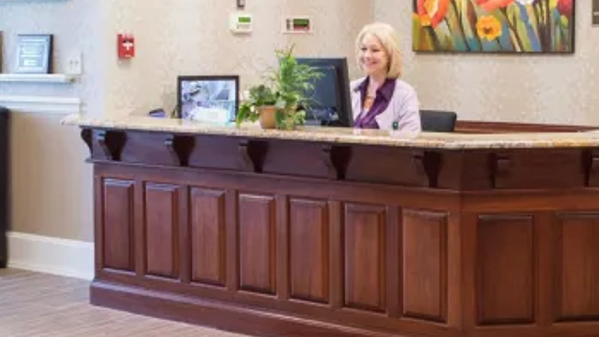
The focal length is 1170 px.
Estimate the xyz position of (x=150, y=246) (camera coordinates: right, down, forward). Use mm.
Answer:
(-767, 403, 6156)

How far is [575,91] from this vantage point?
769 centimetres

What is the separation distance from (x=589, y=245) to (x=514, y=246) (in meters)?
0.33

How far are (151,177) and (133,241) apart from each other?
1.25 feet

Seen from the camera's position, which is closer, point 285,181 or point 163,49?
point 285,181

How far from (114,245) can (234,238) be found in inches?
35.2

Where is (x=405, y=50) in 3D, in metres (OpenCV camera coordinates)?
(0.78, -0.86, 8.52)

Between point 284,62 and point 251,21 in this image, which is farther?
point 251,21

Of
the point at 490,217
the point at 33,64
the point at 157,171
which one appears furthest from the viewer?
the point at 33,64

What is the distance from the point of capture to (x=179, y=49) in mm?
7174

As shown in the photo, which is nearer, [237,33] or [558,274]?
[558,274]

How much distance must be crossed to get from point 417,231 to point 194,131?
4.24 feet

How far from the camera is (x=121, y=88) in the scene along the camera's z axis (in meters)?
6.87

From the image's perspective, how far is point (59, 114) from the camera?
23.5 ft

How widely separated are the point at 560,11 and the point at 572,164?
308cm

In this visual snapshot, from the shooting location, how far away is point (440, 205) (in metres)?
4.89

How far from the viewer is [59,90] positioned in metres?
7.10

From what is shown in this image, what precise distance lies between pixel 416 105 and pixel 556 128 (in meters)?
2.11

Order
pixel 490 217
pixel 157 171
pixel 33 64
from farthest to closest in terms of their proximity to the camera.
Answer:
1. pixel 33 64
2. pixel 157 171
3. pixel 490 217

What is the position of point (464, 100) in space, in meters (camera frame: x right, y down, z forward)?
(1.18, -0.48, 8.28)

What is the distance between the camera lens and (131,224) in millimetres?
6242

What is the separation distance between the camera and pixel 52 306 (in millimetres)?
6395

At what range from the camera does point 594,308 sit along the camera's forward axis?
493 centimetres
